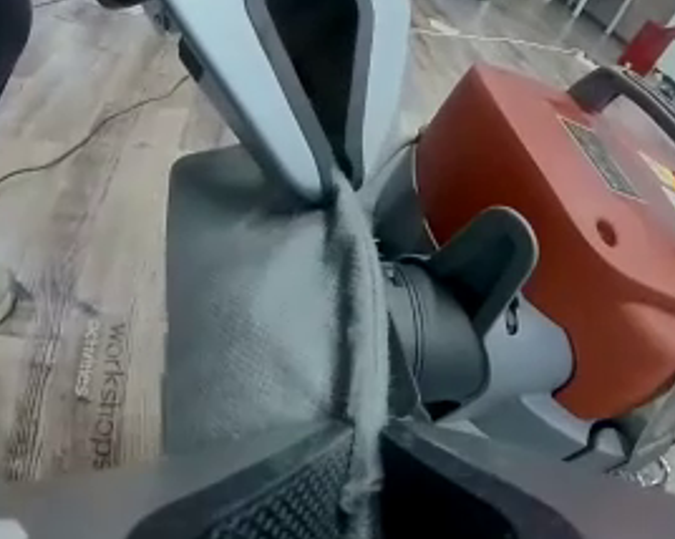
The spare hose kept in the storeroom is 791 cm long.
[request] Tell me how far into the scene pixel [399, 318] sits, measured from the camera. Measure in cm. Digits only.
[reply] 13.5
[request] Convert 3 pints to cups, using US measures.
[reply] 6 cups
[request] Are the camera and pixel [507, 285] less than 30 centimetres apart? True or false?
[reply] True.
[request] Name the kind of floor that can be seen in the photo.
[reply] It is a wood-look floor with printed words on it.
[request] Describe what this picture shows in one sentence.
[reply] A gripper with grey-blue and black jaws is pinching a piece of grey fabric, next to an orange-red machine with grey parts and a dark handle.
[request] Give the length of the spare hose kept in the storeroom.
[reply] 791 cm
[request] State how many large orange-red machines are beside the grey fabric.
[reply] There is one.
[request] is the point at [613, 225] closer than 6 centimetres to the camera
True or false?
[reply] False.
